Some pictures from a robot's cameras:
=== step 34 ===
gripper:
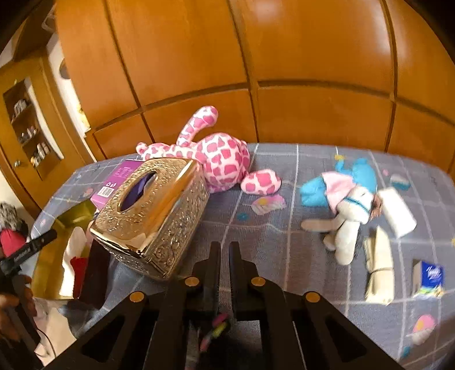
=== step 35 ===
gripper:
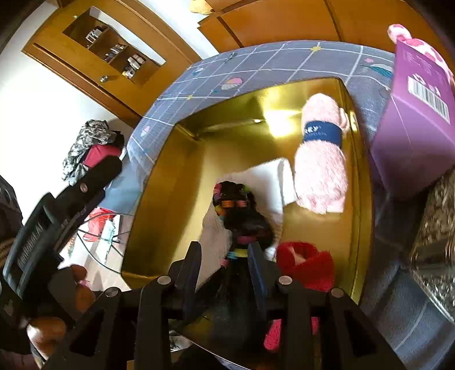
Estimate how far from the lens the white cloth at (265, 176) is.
Approximately 16.0 cm
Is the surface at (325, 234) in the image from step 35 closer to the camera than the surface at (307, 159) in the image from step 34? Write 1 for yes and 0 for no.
1
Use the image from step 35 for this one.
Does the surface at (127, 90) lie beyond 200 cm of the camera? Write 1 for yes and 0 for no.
0
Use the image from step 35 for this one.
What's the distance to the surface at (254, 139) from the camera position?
Approximately 23.3 cm
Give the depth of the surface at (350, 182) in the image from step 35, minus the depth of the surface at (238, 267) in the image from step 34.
4.4 cm
